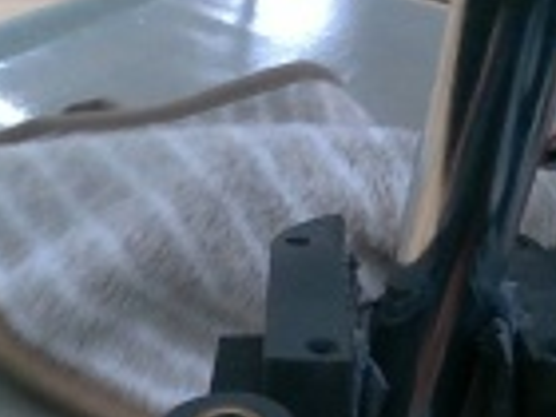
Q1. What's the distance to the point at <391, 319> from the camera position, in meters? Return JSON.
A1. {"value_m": 0.088}

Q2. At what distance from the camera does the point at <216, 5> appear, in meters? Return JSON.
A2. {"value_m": 0.484}

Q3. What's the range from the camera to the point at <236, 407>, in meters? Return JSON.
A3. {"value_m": 0.076}

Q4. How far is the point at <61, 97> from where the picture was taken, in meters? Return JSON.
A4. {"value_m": 0.366}

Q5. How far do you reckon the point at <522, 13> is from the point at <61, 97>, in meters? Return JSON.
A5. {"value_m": 0.312}

